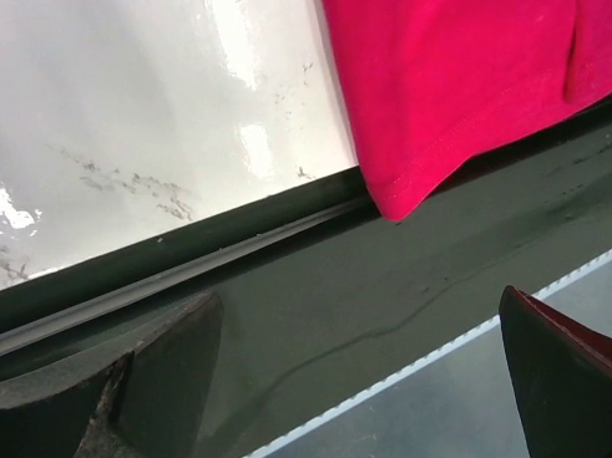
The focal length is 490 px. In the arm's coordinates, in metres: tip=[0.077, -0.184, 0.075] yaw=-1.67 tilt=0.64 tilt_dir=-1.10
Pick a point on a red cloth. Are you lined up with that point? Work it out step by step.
Red cloth: pixel (471, 45)
Where the gripper would land if lowered straight down: (267, 211)
Error right in the picture ≈ 0.095 m
Error up in the picture ≈ 0.057 m
Picture right, in the arm's axes = (cos(yaw), sin(yaw)) = (cos(-1.67), sin(-1.67)) = (-0.099, -0.995)
Picture up, in the arm's axes = (-sin(yaw), cos(yaw)) = (0.995, -0.099)
Move = error right * picture right + error up * picture up = 0.095 * (-0.099, -0.995) + 0.057 * (0.995, -0.099) = (0.047, -0.100) m
New position = tip + move = (0.077, -0.184) + (0.047, -0.100) = (0.124, -0.284) m
Length of the move = sqrt(0.047^2 + (-0.100)^2) = 0.110 m
Lined up (within 0.02 m)? 0.110 >= 0.02, so no
